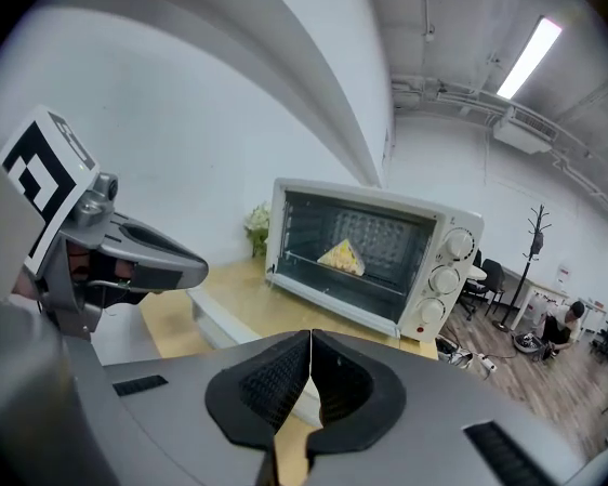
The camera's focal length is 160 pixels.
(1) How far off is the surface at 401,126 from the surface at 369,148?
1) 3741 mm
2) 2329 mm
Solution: 2
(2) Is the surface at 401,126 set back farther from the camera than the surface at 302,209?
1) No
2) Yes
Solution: 2
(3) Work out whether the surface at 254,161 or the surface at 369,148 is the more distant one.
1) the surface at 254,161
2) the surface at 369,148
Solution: 2
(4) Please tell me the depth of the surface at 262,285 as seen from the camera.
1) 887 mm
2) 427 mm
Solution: 2
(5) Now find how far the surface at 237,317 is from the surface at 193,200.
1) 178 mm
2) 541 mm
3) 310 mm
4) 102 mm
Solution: 3
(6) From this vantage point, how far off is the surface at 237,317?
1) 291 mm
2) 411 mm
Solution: 1
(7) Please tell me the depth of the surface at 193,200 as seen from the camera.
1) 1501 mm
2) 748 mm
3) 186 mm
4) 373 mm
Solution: 4
